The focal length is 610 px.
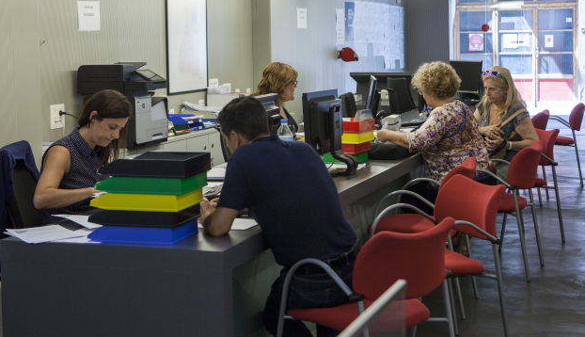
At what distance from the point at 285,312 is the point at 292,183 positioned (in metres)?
0.47

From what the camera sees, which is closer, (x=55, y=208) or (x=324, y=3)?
(x=55, y=208)

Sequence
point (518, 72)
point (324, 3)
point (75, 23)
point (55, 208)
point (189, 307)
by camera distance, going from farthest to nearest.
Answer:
point (518, 72) > point (324, 3) > point (75, 23) > point (55, 208) > point (189, 307)

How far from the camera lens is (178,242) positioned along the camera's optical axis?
2012 mm

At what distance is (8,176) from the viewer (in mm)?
2441

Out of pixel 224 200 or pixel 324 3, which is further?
pixel 324 3

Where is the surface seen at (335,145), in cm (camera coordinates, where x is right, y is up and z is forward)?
(22, 12, 318)

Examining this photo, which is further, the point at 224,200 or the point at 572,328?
the point at 572,328

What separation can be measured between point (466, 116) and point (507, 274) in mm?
1190

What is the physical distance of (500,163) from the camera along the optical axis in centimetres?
458

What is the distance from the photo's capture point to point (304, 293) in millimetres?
2117

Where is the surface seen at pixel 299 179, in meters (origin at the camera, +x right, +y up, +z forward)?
(0.02, -0.04, 2.10)

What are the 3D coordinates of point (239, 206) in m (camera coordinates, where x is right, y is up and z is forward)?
(-0.18, -0.13, 2.02)

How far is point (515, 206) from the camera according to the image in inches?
147

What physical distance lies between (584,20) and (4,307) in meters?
11.2

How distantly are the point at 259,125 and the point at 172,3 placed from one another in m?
3.49

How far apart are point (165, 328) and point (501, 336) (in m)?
1.92

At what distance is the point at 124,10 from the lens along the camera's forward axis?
4701 mm

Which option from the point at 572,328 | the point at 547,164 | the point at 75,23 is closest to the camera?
the point at 572,328

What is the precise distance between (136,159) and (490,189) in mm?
1603

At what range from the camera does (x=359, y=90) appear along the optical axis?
623 cm

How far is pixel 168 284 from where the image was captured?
1.96m

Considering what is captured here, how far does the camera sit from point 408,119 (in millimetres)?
5366
